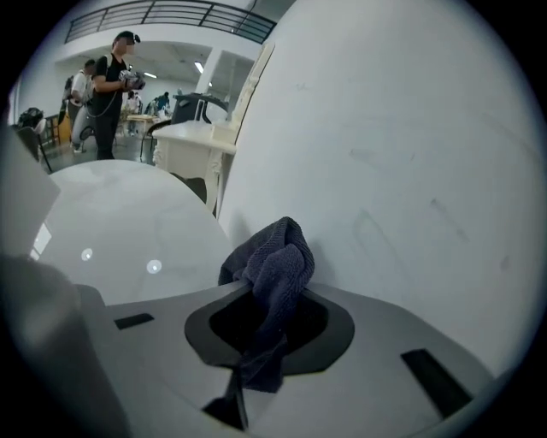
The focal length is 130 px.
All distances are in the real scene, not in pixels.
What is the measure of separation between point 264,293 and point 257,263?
2.3 cm

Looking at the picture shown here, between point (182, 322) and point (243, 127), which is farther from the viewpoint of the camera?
point (243, 127)

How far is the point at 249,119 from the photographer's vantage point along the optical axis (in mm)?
497

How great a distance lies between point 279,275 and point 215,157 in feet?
2.44

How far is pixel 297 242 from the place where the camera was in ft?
0.34

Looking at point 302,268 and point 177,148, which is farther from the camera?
point 177,148

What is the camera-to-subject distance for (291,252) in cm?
9.5

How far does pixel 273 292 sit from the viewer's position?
8.0 cm

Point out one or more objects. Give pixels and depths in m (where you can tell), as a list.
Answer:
- tabletop [112, 223]
- cloth [278, 256]: 0.091 m

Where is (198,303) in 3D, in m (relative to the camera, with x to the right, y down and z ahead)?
(-0.043, 0.051, 0.060)

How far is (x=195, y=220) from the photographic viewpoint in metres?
0.21

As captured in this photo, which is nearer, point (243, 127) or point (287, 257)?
point (287, 257)

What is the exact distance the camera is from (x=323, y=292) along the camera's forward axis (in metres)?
0.08

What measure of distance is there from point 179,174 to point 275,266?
0.84m

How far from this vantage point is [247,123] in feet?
1.75

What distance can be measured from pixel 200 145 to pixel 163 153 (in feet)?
0.71

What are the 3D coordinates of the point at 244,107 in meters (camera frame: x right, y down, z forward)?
(-0.176, -0.645, 0.623)

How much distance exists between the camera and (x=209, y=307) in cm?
5.8
